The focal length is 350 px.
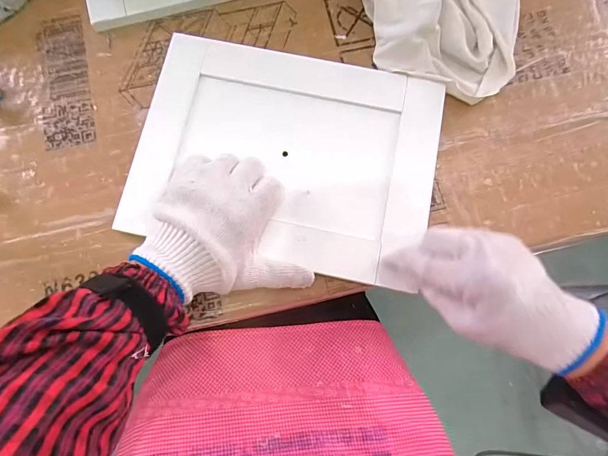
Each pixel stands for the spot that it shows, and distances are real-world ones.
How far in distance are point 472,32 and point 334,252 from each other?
0.266 meters

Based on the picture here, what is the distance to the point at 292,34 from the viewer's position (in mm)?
381

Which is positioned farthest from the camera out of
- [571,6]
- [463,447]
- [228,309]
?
[463,447]

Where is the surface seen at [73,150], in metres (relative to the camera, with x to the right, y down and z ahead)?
(-0.232, -0.078, 0.341)

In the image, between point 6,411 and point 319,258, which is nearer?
point 6,411

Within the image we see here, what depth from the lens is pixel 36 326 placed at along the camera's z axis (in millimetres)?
185

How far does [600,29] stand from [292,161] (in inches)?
14.11

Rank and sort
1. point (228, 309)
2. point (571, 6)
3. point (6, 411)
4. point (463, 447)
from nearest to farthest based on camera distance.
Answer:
point (6, 411), point (228, 309), point (571, 6), point (463, 447)

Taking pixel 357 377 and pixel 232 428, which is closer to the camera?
pixel 232 428

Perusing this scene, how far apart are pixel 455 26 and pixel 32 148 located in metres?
0.442

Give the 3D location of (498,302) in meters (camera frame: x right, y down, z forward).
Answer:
(0.137, 0.053, 0.259)

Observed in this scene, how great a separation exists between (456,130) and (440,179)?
5.6 centimetres

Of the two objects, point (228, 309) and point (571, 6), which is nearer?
point (228, 309)

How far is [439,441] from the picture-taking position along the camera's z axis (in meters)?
0.394

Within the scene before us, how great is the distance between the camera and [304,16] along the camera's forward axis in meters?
0.384

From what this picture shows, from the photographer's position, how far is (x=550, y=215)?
1.183 feet

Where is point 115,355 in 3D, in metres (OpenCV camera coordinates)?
(-0.114, 0.077, 0.207)

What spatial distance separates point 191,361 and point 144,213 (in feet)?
0.569

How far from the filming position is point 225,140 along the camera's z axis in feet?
1.136

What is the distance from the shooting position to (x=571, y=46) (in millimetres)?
390

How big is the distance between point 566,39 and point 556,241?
218mm

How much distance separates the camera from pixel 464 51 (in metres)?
0.370

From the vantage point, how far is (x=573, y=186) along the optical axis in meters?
0.367
